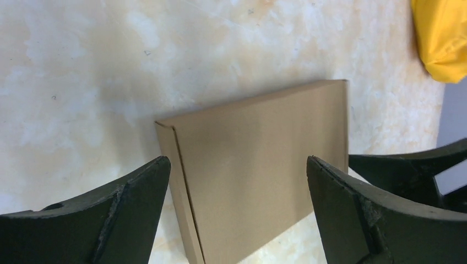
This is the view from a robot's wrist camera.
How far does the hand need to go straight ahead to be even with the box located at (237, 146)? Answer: 2.8 centimeters.
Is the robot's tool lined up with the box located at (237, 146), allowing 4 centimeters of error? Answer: Yes.
